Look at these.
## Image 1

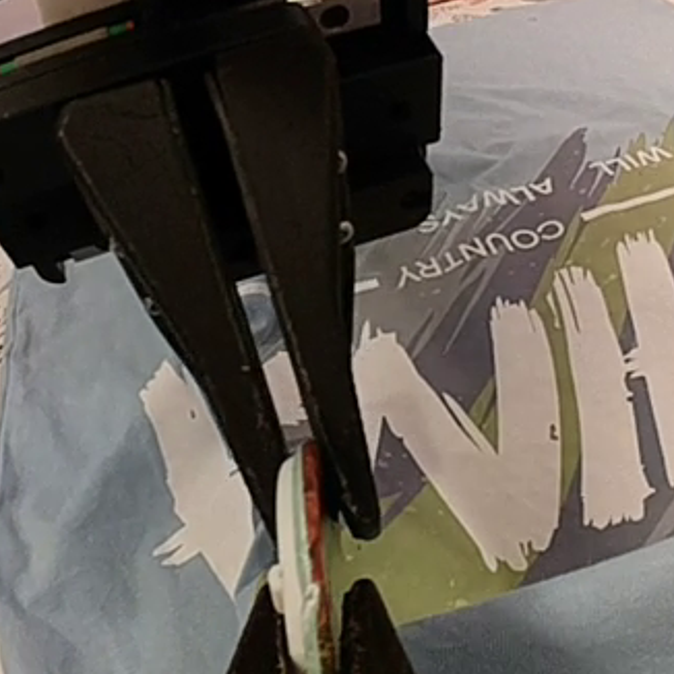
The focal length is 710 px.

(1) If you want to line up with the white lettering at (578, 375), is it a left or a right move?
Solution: Right
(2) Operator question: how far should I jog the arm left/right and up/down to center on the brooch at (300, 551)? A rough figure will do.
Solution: 3 millimetres left, 16 millimetres up
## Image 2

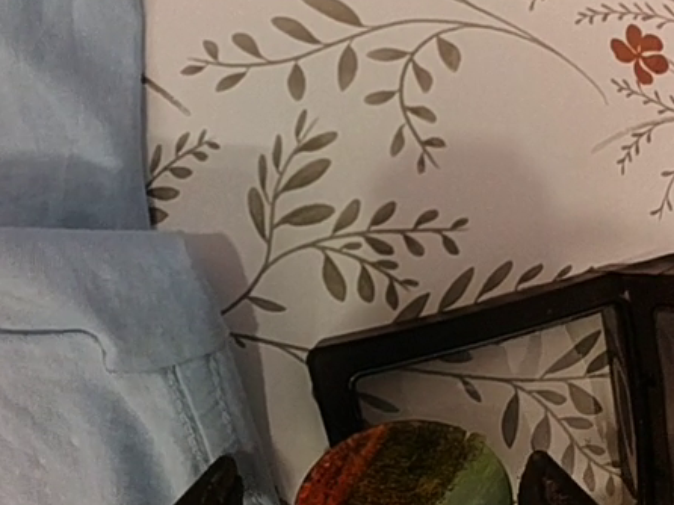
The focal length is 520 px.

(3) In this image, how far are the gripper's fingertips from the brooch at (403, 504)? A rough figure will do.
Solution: 8 millimetres
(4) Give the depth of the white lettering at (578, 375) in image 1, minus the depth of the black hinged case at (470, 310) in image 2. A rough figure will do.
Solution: 118 millimetres
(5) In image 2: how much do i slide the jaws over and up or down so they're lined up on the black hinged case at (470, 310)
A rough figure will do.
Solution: 17 millimetres right, 28 millimetres up
